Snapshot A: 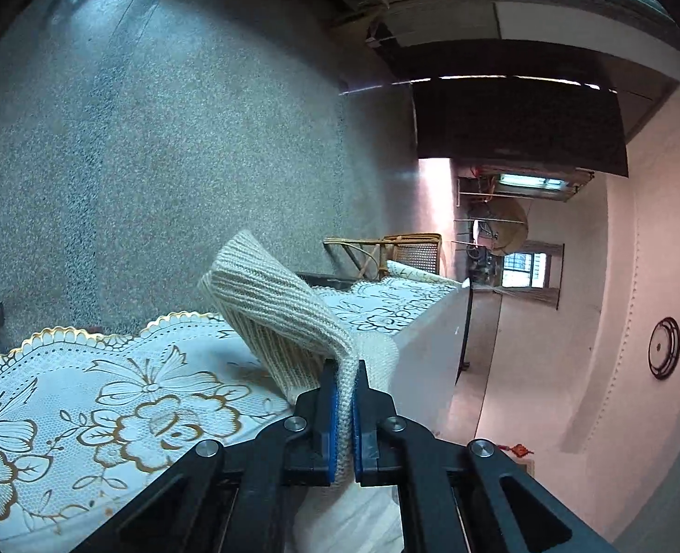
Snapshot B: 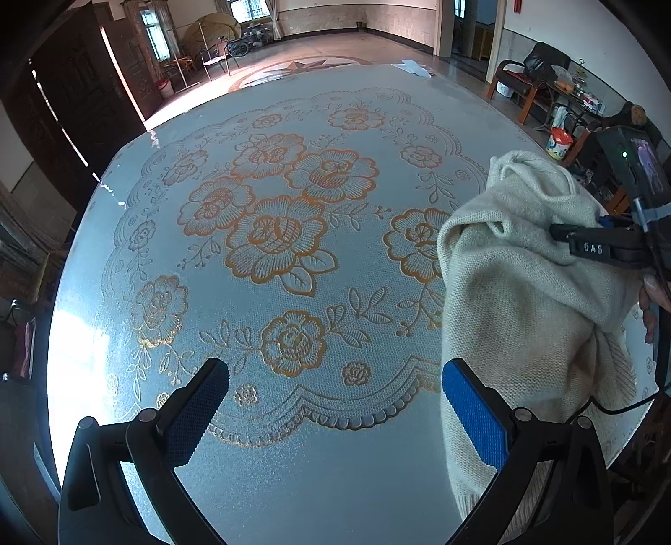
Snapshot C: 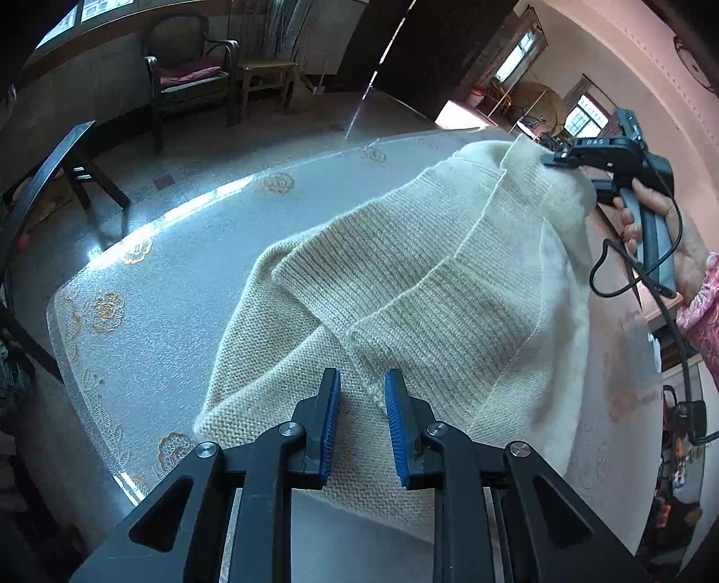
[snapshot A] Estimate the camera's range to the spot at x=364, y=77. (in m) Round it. Estimated at 1.6 m.
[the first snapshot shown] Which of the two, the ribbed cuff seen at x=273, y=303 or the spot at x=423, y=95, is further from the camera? The spot at x=423, y=95 is further away.
